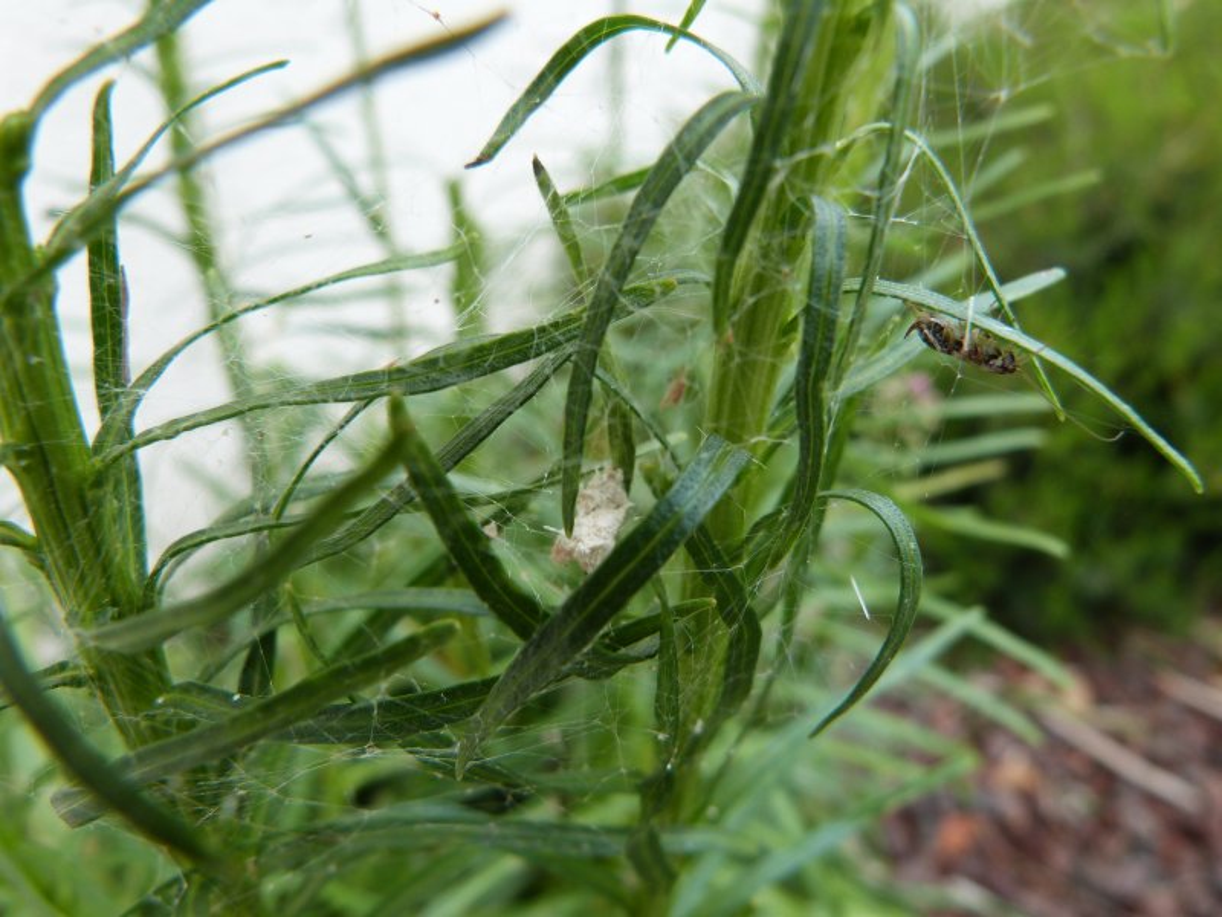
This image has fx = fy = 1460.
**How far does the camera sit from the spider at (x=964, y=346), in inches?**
4.8 in

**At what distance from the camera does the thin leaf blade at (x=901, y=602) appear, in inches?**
4.4 in

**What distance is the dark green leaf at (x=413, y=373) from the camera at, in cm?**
10.9 cm

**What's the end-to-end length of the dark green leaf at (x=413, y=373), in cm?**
4.7 cm

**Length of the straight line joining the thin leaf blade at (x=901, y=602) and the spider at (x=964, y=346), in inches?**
1.0 in

